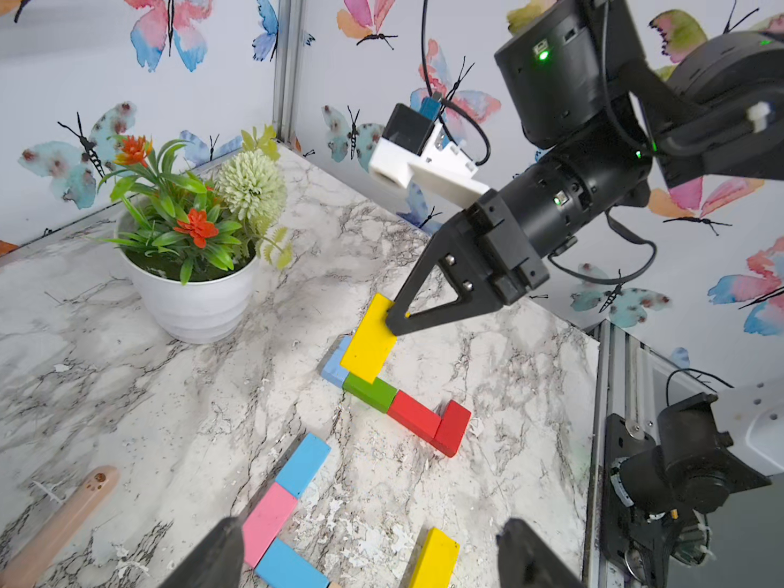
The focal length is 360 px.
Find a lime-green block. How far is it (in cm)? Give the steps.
Pixel: (376, 393)
Endpoints: (347, 375), (391, 402)
Span in the image = sqrt((391 - 347)^2 + (402 - 375)^2) = 52 px
Actual span ≈ 6.0 cm
Distance = focal length * actual span / span in the image = 360 * 6.0 / 52 = 41.5 cm
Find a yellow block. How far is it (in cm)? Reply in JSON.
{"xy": [429, 583], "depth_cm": 32.8}
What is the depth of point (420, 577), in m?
0.329
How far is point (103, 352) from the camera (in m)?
0.378
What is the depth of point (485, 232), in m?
0.218
